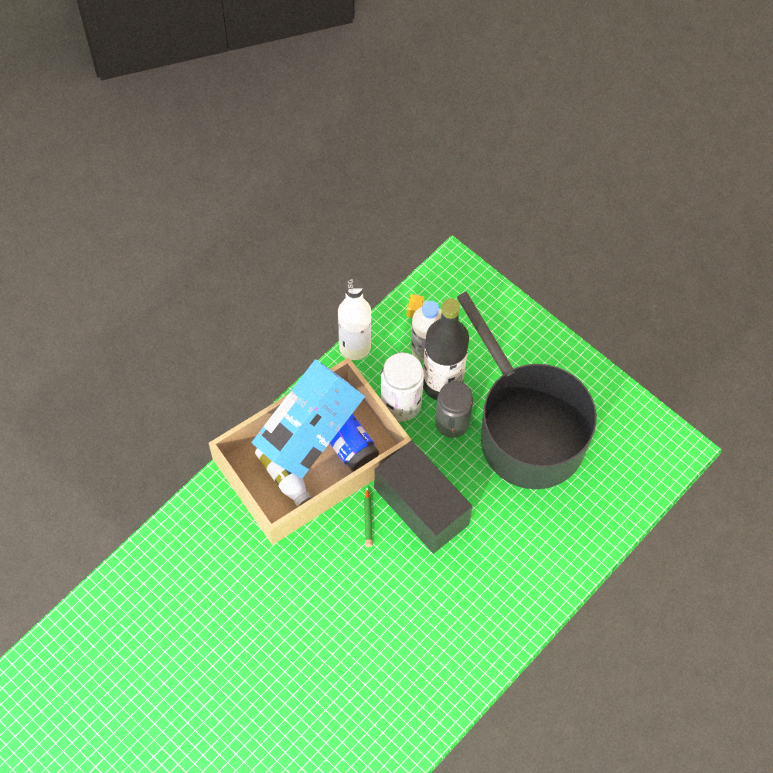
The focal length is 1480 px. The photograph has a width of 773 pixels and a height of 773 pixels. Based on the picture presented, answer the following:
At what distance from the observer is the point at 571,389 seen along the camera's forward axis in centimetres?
267.9

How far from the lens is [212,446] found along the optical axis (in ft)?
8.590

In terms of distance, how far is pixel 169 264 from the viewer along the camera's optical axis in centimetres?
391.7

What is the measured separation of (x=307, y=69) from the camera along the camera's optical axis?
419.4 centimetres

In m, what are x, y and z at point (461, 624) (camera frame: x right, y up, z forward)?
(0.129, -0.412, 2.563)

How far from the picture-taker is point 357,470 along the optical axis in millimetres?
2602

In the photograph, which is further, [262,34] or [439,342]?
[262,34]

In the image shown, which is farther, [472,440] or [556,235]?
[556,235]

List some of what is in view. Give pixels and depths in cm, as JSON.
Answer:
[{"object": "bottle", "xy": [445, 350], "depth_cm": 256.7}, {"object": "pot", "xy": [532, 417], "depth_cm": 272.7}]

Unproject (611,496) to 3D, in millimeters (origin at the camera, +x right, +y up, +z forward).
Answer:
(405, -199, 2667)

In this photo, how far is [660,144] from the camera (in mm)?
4100

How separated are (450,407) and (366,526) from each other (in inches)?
10.17

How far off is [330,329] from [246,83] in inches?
32.17

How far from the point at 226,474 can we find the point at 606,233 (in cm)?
169.3

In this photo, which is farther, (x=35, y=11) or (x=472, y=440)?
(x=35, y=11)

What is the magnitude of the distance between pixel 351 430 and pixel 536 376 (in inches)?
13.84

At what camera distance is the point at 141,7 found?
3947 millimetres

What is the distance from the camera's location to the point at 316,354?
149.98 inches
